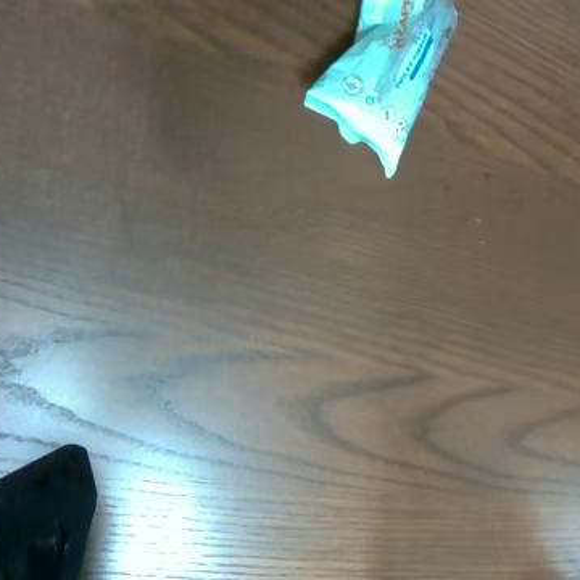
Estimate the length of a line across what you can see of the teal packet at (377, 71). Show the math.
True size ≈ 6.1 cm
Endpoints: (342, 56), (426, 92)
Size in pixels = sqrt((426 - 342)^2 + (92 - 56)^2) = 91 px
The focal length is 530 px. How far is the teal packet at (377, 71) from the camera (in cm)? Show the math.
Depth = focal length * true size / size in pixels = 530 * 6.1 / 91 = 35.5 cm
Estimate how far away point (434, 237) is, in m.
0.40
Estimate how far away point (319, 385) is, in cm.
38.6
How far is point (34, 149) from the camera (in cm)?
30.3
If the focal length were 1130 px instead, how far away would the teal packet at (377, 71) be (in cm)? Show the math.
Depth = focal length * true size / size in pixels = 1130 * 6.1 / 91 = 75.7 cm
